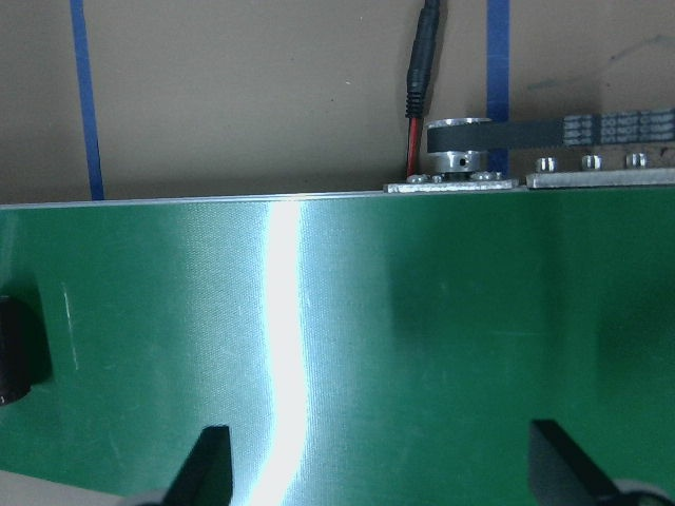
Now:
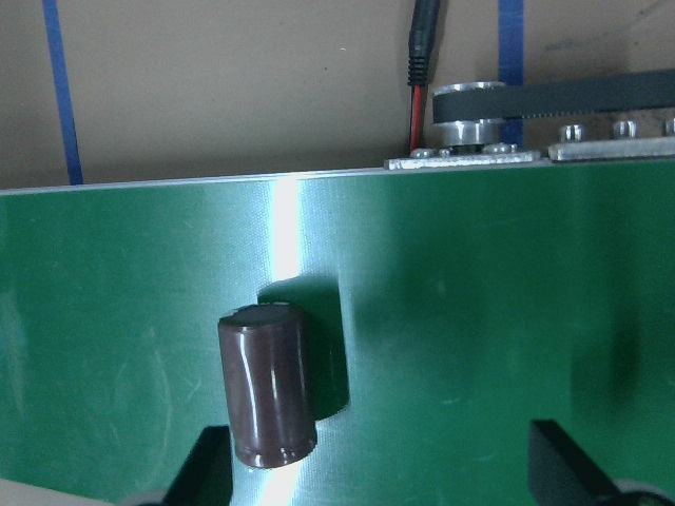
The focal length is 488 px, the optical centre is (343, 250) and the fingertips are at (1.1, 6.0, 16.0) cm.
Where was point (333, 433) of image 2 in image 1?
[332, 425]
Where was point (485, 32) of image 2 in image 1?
[475, 72]
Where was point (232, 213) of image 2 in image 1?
[241, 230]
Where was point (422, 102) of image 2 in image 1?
[418, 133]
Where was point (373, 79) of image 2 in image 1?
[375, 110]
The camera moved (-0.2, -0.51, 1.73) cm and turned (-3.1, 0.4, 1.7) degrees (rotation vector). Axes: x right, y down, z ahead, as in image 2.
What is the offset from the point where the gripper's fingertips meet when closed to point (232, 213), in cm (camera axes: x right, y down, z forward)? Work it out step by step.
Same point in image 1: (241, 230)
Lens distortion: small
Without the rotation = (241, 230) rotated by (3.1, -0.4, -1.7) degrees = (236, 207)
Disparity in y = 207 - 213 = -6 px, too small to triangulate
Depth by eye ≈ 18.6 cm
Right of the camera = (x - centre x) × depth / focal length = (232 - 343) × 18.6 / 488 = -4.2 cm
Down from the camera = (y - centre y) × depth / focal length = (213 - 250) × 18.6 / 488 = -1.4 cm
Offset = (right, down, depth) - fingertips = (-4.2, -1.4, 18.6) - (1.1, 6.0, 16.0) = (-5.3, -7.4, 2.6) cm
Between the fingers? no
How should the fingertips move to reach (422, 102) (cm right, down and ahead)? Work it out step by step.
Same point in image 1: (418, 133)
Lens distortion: small
Without the rotation = (418, 133) rotated by (3.1, -0.4, -1.7) degrees = (412, 103)
Disparity in x = 412 - 422 = -10 px
Pixels from centre = 412 - 343 = 69 px
Depth = (focal length × move right - pixels from centre × move ahead) / disparity = (488 × (-0.2) - 69 × 1.73) / (-10) = (-97.6 - 119.37) / (-10) = -216.97 / (-10) = 21.7 cm
Right of the camera = (x - centre x) × depth / focal length = (422 - 343) × 21.7 / 488 = 3.5 cm
Down from the camera = (y - centre y) × depth / focal length = (102 - 250) × 21.7 / 488 = -6.6 cm
Offset = (right, down, depth) - fingertips = (3.5, -6.6, 21.7) - (1.1, 6.0, 16.0) = (2.4, -12.6, 5.7) cm
Between the fingers? no
